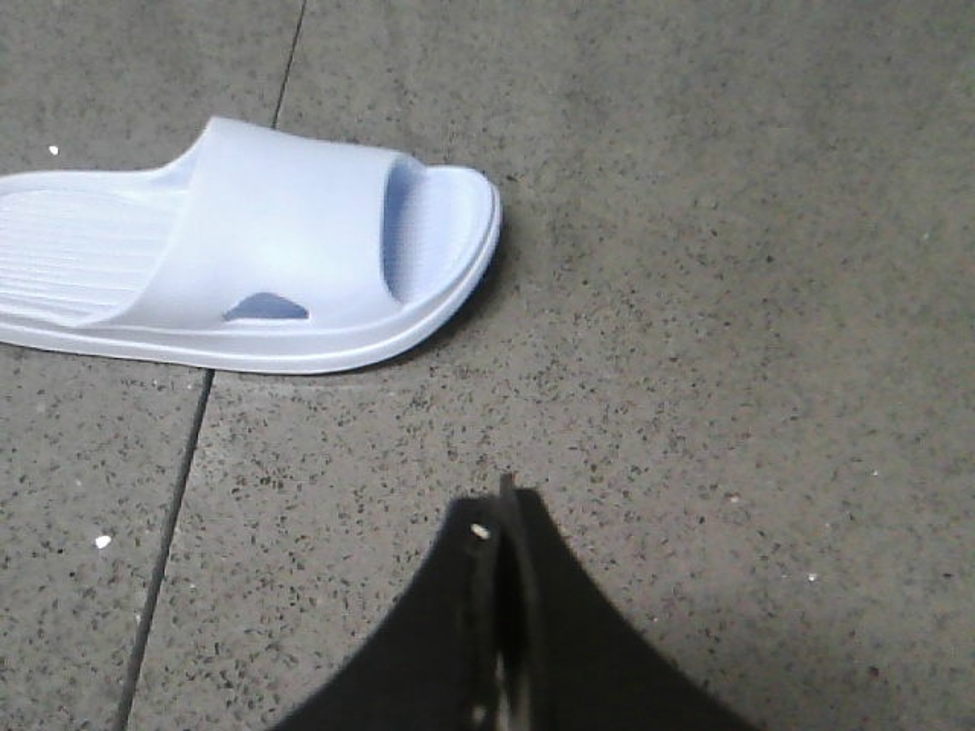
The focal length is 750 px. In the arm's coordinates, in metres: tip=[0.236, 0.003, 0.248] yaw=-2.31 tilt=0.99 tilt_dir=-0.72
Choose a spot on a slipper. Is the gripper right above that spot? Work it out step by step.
Slipper: pixel (271, 252)
Spot straight below the gripper: (521, 727)
Offset right in the image: about -0.087 m
Offset up in the image: about 0.153 m
Image right, in the arm's axes = (cos(yaw), sin(yaw)) = (cos(-2.31), sin(-2.31)) = (-0.674, -0.739)
Image up, in the arm's axes = (-sin(yaw), cos(yaw)) = (0.739, -0.674)
Move = offset right * image right + offset up * image up = -0.087 * (-0.674, -0.739) + 0.153 * (0.739, -0.674) = (0.172, -0.039) m
New position = tip + move = (0.236, 0.003) + (0.172, -0.039) = (0.408, -0.036) m
Distance to move = sqrt(0.172^2 + (-0.039)^2) = 0.176 m
Lined up (within 0.02 m)? 0.176 >= 0.02, so no
